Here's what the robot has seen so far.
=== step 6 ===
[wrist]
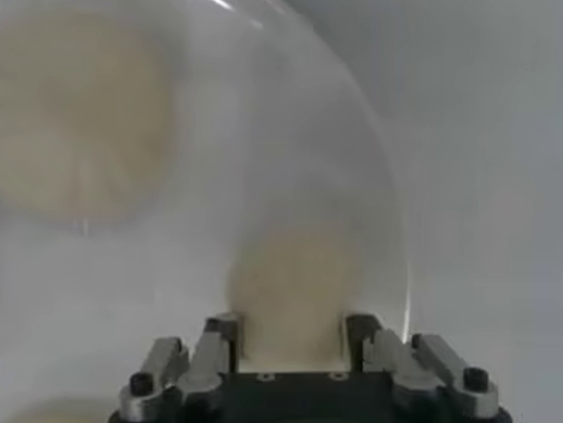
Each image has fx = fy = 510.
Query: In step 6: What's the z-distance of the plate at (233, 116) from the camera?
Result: approximately 23.1 cm
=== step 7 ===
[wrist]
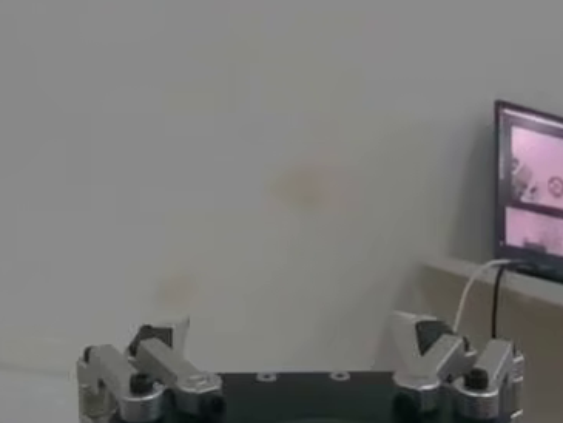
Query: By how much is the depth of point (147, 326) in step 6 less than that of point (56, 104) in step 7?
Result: 44.4 cm
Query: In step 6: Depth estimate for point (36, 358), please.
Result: approximately 24.3 cm
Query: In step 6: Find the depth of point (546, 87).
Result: approximately 27.5 cm
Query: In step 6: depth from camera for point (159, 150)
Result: approximately 22.2 cm
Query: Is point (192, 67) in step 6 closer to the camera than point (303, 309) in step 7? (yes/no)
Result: yes
